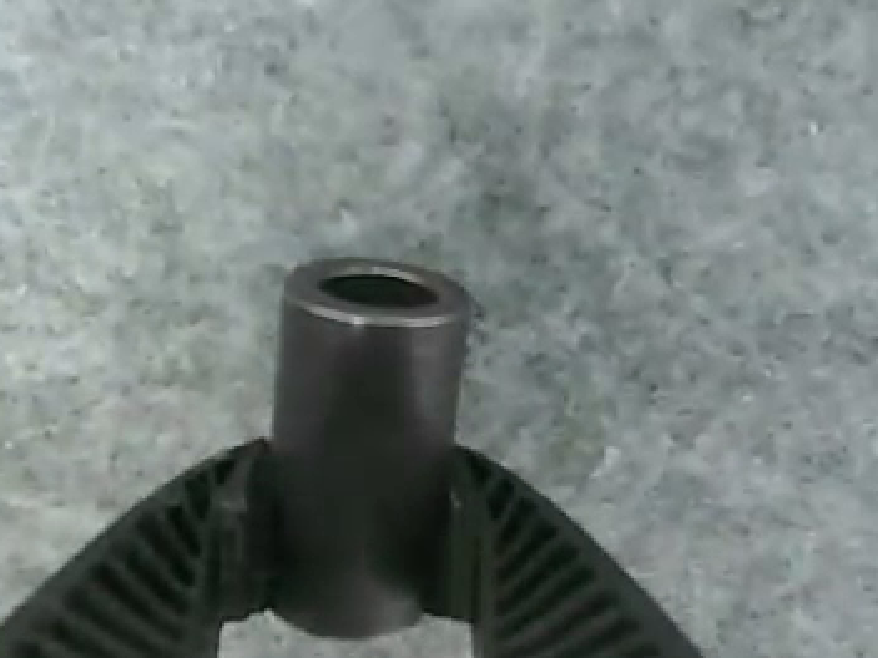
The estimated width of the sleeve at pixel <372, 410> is 2.0 cm.
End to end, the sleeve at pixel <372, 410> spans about 4.0 cm.
